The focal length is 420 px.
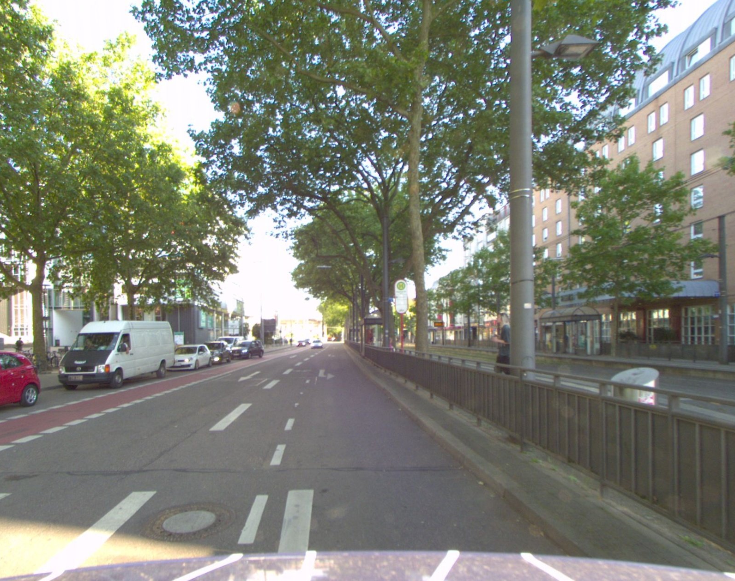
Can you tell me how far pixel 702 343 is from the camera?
36.7 metres

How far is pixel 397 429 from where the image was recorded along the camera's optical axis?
745 cm

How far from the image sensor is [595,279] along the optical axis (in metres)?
28.6

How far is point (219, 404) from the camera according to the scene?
10.2 meters

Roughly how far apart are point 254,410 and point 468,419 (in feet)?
16.5

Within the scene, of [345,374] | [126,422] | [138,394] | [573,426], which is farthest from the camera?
[345,374]

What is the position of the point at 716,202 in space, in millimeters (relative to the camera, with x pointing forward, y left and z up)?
(36622, -25650, 6221)

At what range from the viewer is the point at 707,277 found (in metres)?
36.8

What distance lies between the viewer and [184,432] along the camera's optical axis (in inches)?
282

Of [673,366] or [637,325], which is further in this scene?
[637,325]

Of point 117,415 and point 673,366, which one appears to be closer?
point 117,415

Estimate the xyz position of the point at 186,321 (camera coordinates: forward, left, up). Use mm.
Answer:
(56102, 25773, -4325)

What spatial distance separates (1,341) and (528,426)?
59.2m

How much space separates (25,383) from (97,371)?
3480 millimetres

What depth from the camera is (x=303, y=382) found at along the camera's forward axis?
1543 cm

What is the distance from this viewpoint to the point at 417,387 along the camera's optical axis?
10.4 meters

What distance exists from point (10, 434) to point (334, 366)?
1735 cm

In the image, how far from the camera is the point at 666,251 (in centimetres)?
2482

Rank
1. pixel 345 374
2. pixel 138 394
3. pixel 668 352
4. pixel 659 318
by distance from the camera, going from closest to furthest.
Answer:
pixel 138 394 < pixel 345 374 < pixel 668 352 < pixel 659 318

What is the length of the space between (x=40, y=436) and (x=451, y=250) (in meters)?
42.4

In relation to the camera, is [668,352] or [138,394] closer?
[138,394]

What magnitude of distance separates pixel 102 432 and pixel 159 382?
32.8 feet

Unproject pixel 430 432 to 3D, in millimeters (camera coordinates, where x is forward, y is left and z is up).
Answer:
(6617, -938, -2264)
